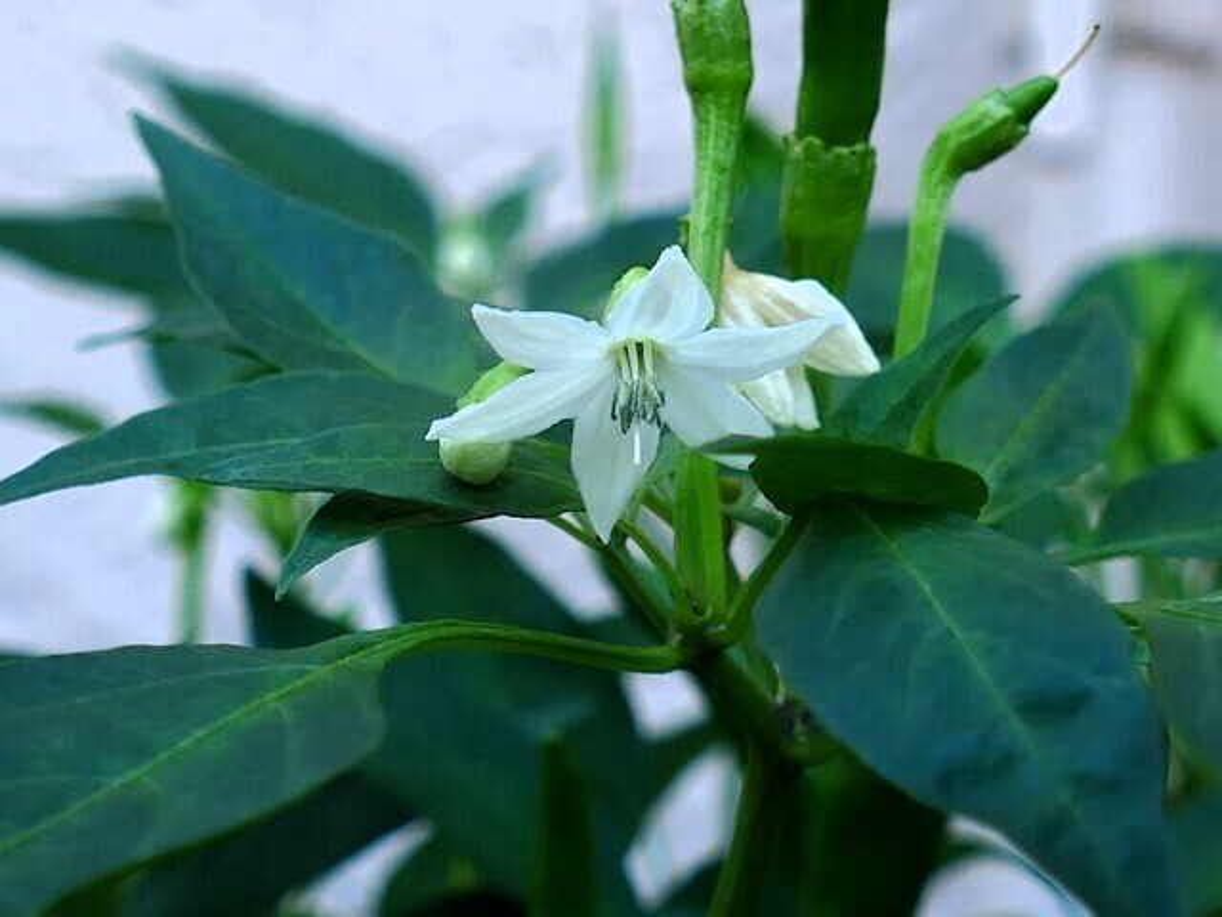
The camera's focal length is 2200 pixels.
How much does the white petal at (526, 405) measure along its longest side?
11 mm
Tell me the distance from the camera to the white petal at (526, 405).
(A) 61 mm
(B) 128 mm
B
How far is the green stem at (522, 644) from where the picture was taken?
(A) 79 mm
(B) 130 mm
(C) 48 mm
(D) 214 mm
B
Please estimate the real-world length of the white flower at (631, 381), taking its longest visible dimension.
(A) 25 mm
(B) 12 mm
A
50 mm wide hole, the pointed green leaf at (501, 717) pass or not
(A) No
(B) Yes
B
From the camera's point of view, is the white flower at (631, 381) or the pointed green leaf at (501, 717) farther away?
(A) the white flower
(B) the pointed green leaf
B
